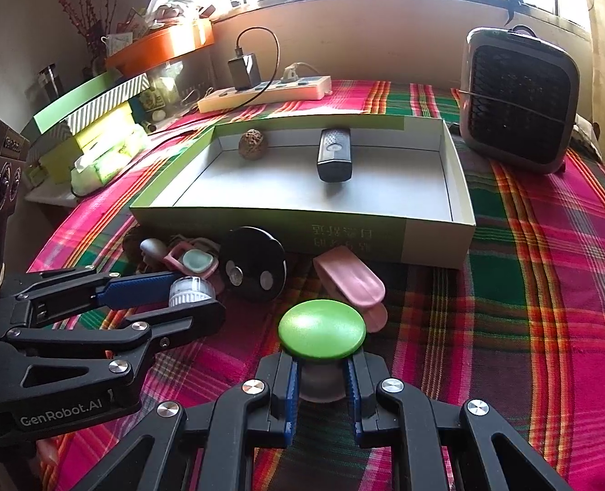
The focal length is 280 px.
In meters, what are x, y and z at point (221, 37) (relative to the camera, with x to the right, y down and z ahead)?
(-0.208, -0.520, 0.535)

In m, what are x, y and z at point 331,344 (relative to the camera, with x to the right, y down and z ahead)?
(0.010, 0.034, 0.092)

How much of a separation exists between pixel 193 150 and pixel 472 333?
0.913 feet

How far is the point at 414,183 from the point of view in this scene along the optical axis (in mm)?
205

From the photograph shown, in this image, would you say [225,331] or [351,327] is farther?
[225,331]

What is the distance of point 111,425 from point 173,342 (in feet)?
0.27

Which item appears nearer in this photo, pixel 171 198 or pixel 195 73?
pixel 171 198

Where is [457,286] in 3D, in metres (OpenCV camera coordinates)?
(0.085, 0.022, 0.137)

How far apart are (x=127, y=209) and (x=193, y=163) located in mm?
96

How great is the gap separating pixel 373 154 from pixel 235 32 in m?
0.57

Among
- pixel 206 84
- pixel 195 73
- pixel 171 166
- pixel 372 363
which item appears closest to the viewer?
pixel 372 363

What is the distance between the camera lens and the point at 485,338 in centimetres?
11.3

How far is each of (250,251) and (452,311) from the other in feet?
0.37

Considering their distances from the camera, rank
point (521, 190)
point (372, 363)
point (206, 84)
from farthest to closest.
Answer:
1. point (206, 84)
2. point (521, 190)
3. point (372, 363)

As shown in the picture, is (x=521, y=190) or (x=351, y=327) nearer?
(x=351, y=327)

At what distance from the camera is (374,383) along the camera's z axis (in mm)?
77

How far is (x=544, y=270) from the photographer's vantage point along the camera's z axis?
129mm

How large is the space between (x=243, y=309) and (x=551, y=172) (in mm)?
290

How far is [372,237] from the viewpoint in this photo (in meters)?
0.15

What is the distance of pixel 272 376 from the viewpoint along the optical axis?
0.09m

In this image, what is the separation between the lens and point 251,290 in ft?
0.49

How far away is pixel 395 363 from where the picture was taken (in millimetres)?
117

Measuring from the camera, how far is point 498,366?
0.10m
